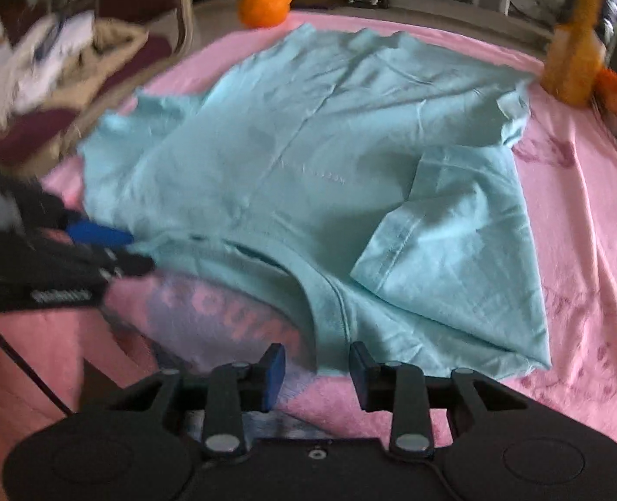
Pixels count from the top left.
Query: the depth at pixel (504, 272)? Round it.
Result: The depth is 17 cm.
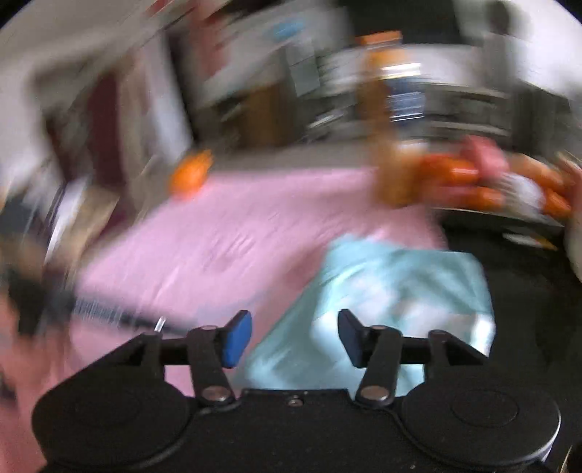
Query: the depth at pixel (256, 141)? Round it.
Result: The depth is 235 cm.
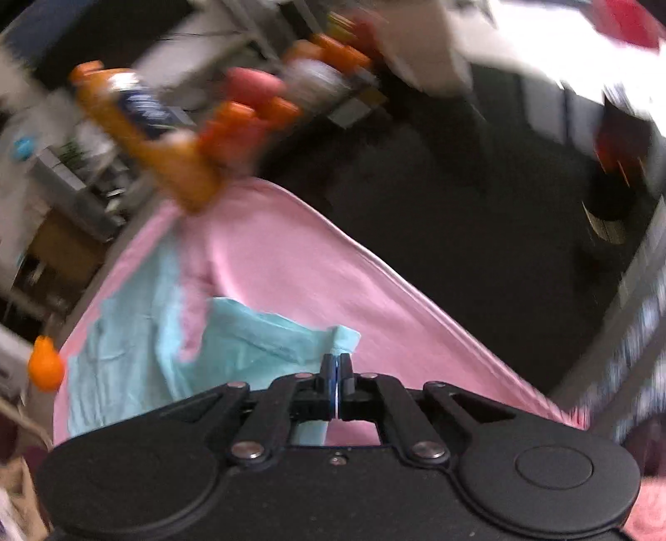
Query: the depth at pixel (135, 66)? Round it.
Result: The depth is 132 cm.
